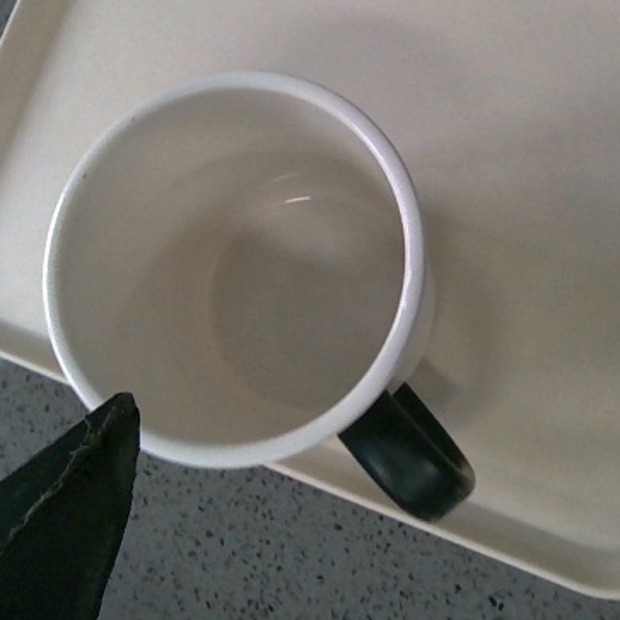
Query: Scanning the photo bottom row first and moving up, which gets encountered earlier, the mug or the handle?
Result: the handle
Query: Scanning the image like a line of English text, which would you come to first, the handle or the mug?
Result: the mug
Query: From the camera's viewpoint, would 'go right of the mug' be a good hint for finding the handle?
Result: yes
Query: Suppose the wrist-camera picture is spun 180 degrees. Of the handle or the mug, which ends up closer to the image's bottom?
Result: the mug
